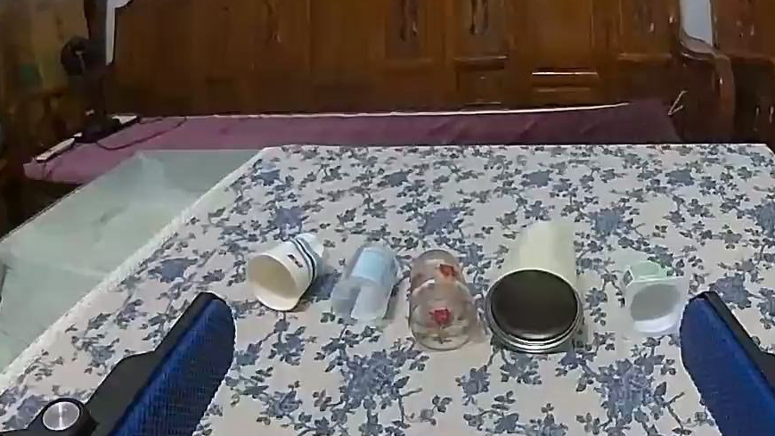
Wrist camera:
Q1. So how far away from us is the paper cup at (281, 275) in this picture? In centimeters, please. Leave out the unit.
A1. 56.7

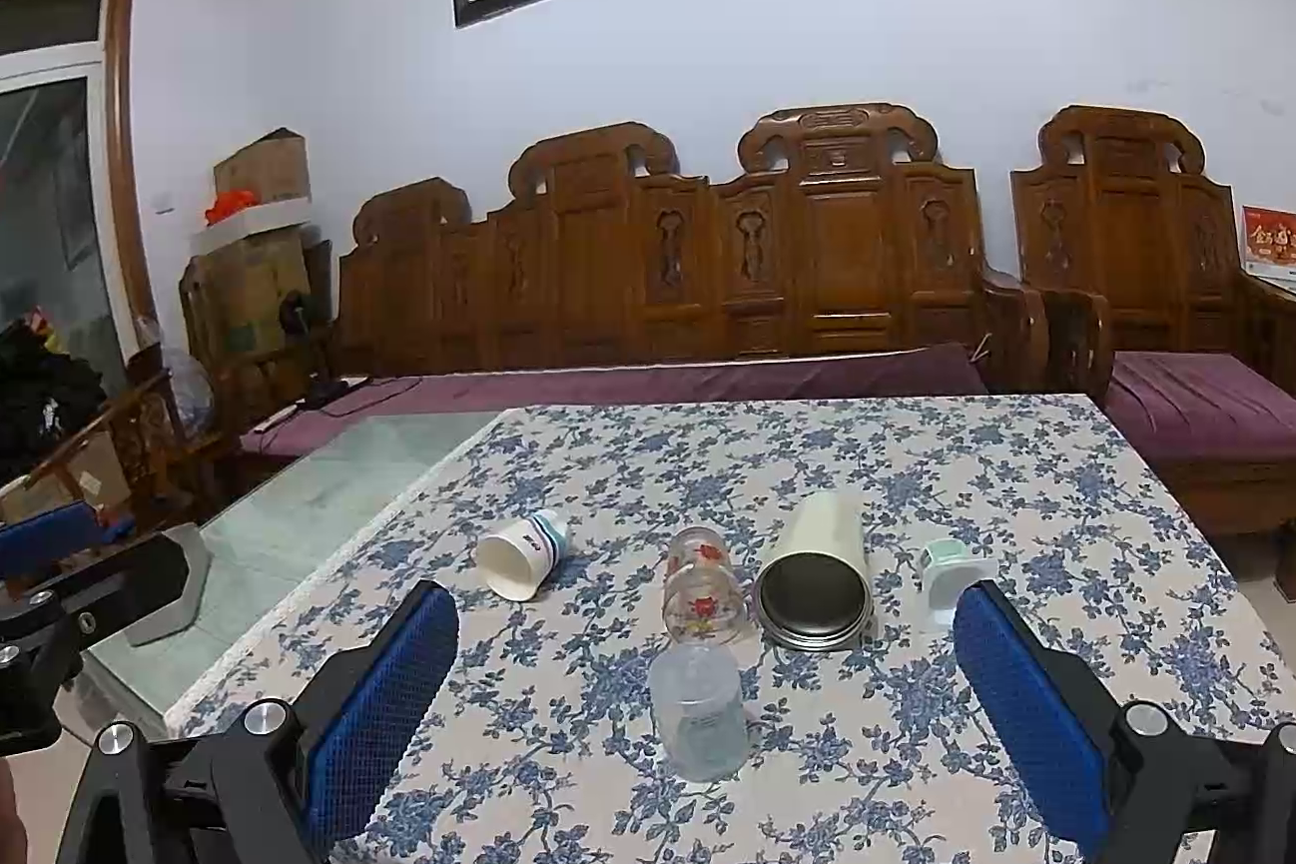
Q2. So how far away from us is the frosted plastic cup at (695, 684) in this picture? In centimeters, please. Leave out the unit.
A2. 33.9

